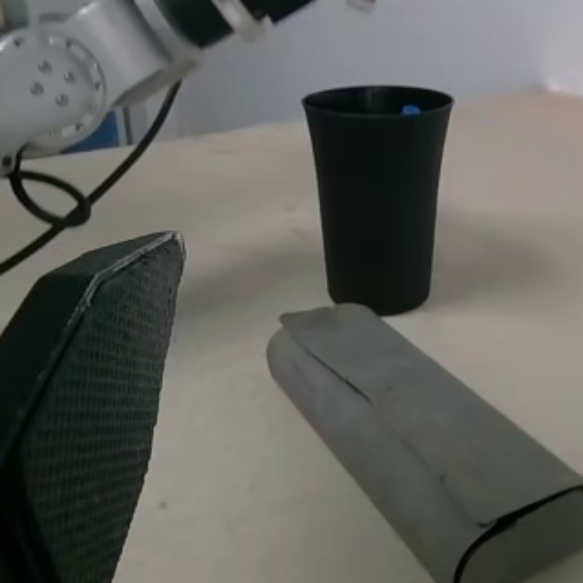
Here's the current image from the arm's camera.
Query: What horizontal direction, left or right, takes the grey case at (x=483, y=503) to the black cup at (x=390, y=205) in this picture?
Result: Left.
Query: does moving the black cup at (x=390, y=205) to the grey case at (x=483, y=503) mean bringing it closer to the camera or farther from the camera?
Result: Closer.
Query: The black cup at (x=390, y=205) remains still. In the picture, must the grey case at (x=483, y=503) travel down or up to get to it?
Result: Up.
